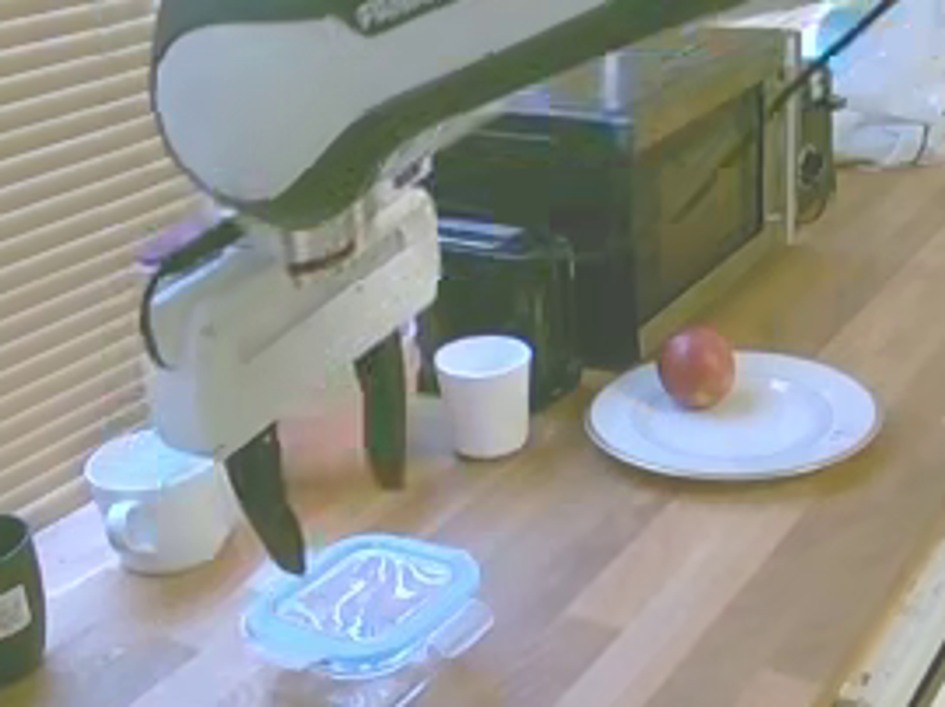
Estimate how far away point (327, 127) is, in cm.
48.9
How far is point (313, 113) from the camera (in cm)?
48.7
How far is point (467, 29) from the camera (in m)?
0.456
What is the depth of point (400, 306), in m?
0.753
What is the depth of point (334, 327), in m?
0.706
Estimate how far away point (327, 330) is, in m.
0.702
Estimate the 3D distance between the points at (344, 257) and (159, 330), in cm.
10.5
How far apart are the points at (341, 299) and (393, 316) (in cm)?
4.8
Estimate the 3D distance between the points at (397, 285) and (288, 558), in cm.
15.7
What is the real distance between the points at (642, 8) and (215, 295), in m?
0.274
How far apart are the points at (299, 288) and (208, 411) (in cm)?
8.3
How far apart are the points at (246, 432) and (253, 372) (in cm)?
2.9
